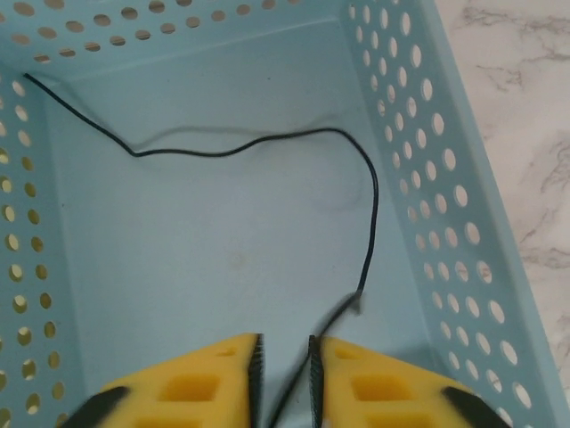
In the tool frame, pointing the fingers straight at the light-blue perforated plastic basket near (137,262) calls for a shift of 87 mm left and 40 mm down.
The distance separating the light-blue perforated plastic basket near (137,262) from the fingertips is 140 mm.
